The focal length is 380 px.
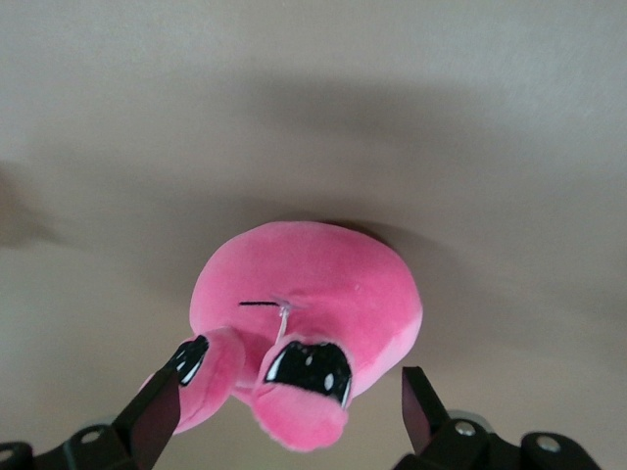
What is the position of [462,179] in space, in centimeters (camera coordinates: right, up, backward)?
(11.6, 4.5, -29.9)

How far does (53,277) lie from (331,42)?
0.457 meters

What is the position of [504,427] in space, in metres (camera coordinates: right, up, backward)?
(0.184, -0.187, -0.367)

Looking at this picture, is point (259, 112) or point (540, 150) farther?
point (259, 112)

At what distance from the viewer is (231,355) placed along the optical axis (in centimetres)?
22.4

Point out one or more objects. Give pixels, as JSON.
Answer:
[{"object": "pink toy", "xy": [309, 317]}]

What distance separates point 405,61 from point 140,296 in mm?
385

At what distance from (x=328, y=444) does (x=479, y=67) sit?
263 millimetres

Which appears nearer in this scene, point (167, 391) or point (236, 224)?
point (167, 391)

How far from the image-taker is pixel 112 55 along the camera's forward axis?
35.4cm

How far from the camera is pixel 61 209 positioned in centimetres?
44.4

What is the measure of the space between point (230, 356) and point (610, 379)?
31.9 cm

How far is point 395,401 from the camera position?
396 millimetres

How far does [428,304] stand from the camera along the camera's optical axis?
13.59 inches

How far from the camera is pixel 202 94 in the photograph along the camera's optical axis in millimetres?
340

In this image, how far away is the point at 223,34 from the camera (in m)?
0.315

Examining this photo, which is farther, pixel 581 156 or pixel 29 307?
pixel 29 307

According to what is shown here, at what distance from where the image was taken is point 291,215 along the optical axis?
1.168 feet
